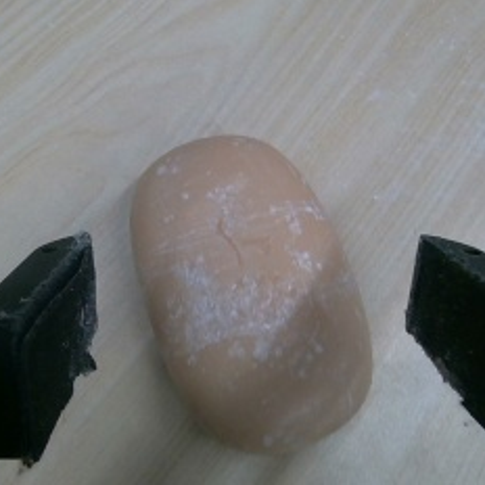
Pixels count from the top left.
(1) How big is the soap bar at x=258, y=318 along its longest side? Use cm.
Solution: 8.8 cm.
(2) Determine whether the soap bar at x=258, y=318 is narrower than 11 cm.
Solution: Yep.
